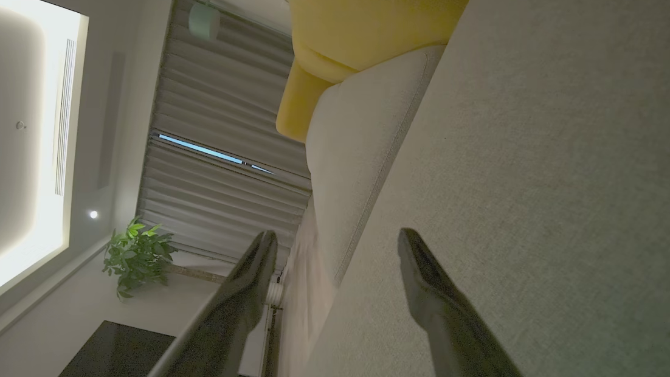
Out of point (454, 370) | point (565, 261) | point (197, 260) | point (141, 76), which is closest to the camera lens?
point (454, 370)

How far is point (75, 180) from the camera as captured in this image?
2.883 m

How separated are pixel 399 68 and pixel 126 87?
141.43 inches

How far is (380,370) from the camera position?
9.90 inches

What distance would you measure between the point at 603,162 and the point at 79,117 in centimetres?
361.5

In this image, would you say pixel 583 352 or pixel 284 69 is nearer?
pixel 583 352

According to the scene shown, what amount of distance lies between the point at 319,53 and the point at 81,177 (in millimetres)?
2903

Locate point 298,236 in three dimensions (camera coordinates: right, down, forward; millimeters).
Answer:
(-461, 607, 3719)

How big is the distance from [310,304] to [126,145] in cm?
291.6

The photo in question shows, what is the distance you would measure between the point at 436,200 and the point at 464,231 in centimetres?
5.3

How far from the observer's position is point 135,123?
3.382 metres

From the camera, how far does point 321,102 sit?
2306mm

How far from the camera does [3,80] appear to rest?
1.881 metres

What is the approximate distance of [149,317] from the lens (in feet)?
9.094

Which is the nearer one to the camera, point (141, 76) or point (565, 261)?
point (565, 261)

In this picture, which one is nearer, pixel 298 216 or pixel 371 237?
pixel 371 237

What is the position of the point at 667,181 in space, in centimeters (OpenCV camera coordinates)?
(13.7, -0.3, 11.9)

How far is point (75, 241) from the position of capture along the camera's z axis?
311.2cm

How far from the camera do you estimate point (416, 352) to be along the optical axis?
0.217 meters

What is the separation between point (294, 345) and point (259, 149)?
2.288 meters

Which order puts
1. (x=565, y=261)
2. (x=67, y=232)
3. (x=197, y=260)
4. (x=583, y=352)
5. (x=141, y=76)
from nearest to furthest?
(x=583, y=352) → (x=565, y=261) → (x=67, y=232) → (x=141, y=76) → (x=197, y=260)

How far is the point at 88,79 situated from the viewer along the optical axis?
2.684 meters

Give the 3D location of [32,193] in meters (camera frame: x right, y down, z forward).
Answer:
(-2.457, 0.031, 2.338)
